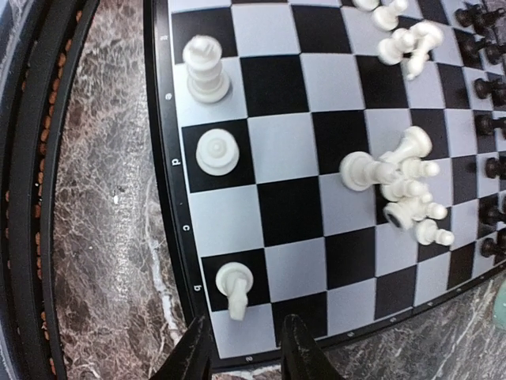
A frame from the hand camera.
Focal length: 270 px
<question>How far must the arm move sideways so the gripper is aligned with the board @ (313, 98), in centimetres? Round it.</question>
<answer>Probably 3cm right.</answer>
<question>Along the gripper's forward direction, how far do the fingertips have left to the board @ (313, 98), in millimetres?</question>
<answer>Close to 73mm.</answer>
